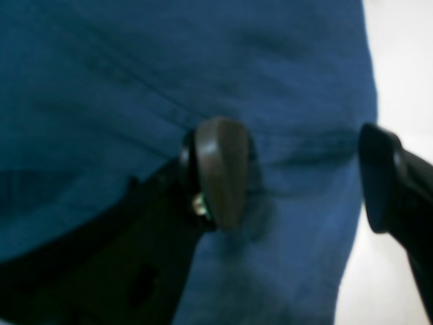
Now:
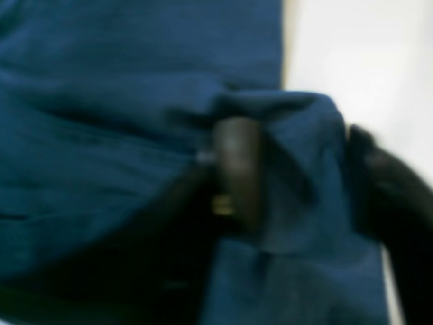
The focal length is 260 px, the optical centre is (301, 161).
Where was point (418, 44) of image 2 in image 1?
[428, 142]
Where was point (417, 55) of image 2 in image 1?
[425, 150]
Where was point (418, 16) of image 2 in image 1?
out of view
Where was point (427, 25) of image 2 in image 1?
out of view
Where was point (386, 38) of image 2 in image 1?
[407, 132]
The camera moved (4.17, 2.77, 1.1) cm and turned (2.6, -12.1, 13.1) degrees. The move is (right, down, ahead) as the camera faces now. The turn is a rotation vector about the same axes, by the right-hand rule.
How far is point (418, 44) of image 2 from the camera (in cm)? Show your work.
Match in image 1: (428, 142)
Lens distortion: small
Without the rotation = (428, 142) rotated by (-2.6, 12.1, -13.1) degrees = (496, 113)
Disparity in x = 496 - 418 = 78 px
Pixels from centre = 496 - 301 = 195 px
Depth = (focal length * move right - pixels from centre * move ahead) / disparity = (260 * 4.17 - 195 * 1.1) / 78 = (1084.2 - 214.5) / 78 = 869.7 / 78 = 11.2 cm
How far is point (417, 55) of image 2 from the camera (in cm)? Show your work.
Match in image 1: (425, 150)
Lens distortion: small
Without the rotation = (425, 150) rotated by (-2.6, 12.1, -13.1) degrees = (495, 123)
Disparity in x = 495 - 417 = 78 px
Pixels from centre = 495 - 301 = 194 px
Depth = (focal length * move right - pixels from centre * move ahead) / disparity = (260 * 4.17 - 194 * 1.1) / 78 = (1084.2 - 213.4) / 78 = 870.8 / 78 = 11.2 cm
